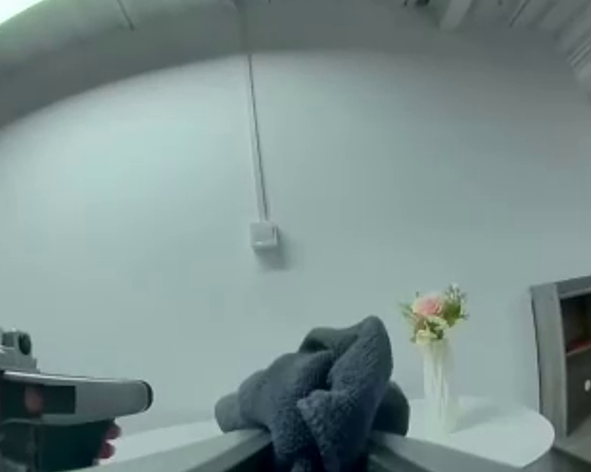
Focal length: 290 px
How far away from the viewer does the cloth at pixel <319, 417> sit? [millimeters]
I'd estimate 80 millimeters.

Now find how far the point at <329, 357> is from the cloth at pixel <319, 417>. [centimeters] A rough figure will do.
Approximately 2 centimeters.

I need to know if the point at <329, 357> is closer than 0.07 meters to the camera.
no

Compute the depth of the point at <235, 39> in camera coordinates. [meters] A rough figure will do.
It's about 1.25 meters away.

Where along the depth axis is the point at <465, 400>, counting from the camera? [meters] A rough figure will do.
The point at <465, 400> sits about 0.67 meters away.

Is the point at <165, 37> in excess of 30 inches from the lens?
yes

